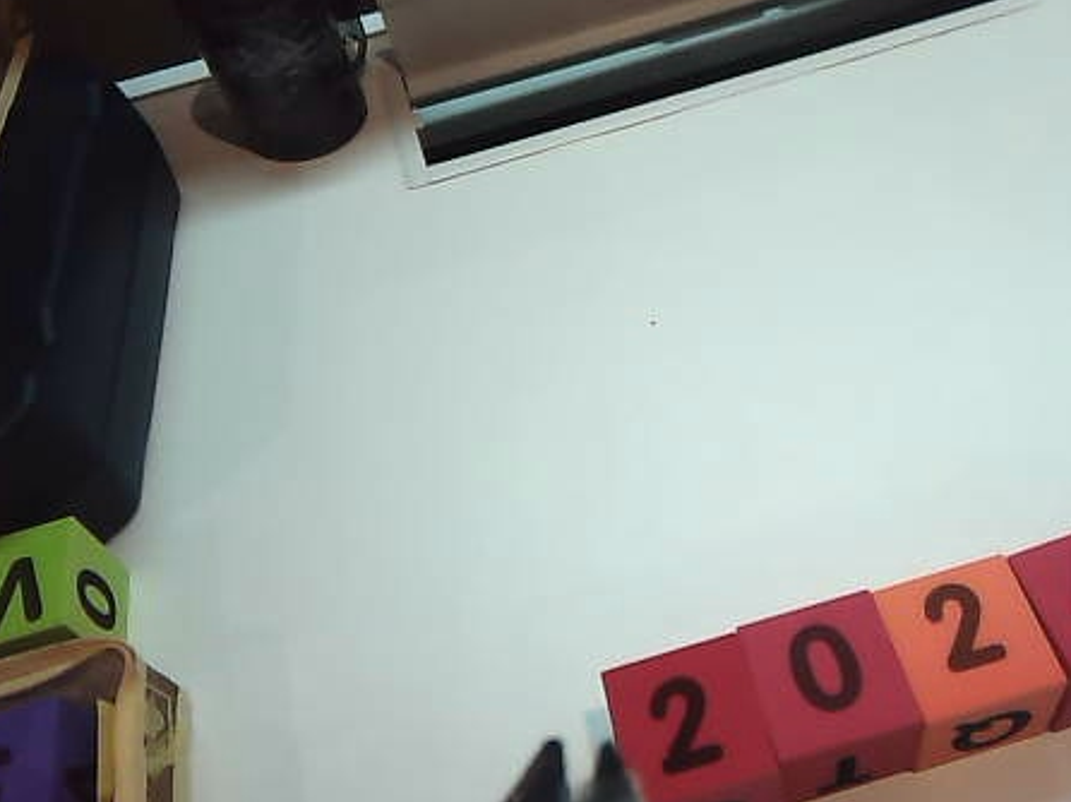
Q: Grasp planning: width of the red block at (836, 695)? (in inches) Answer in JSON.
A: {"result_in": 2}
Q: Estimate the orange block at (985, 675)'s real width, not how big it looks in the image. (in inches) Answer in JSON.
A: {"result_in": 2}
